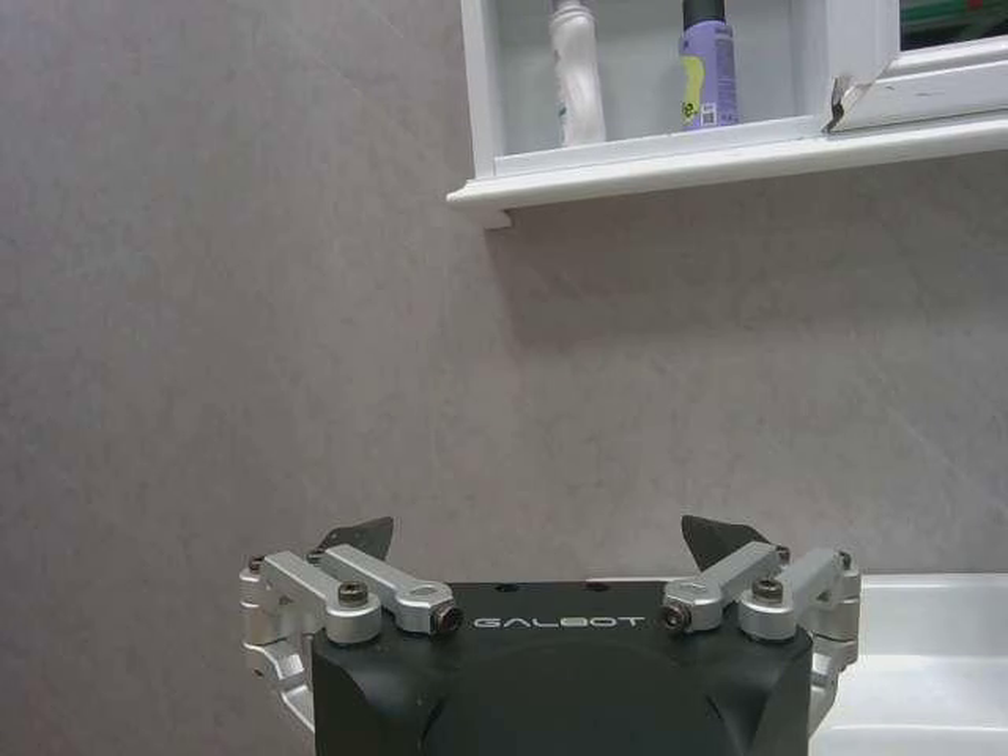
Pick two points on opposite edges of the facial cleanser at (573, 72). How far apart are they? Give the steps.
Physical size ≈ 3.6 cm
Opposite edges: (555, 74), (598, 70)
Size in pixels = √((598 − 555)² + (74 − 70)²) = 43 px
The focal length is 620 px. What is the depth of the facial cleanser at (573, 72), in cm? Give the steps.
Depth = focal length × physical size / size in pixels = 620 × 3.6 / 43 = 51.9 cm
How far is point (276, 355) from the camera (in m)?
0.684
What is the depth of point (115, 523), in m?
0.746
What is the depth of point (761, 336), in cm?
58.6
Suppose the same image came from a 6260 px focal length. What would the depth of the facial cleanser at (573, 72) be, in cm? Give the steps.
Depth = focal length × physical size / size in pixels = 6260 × 3.6 / 43 = 524.1 cm
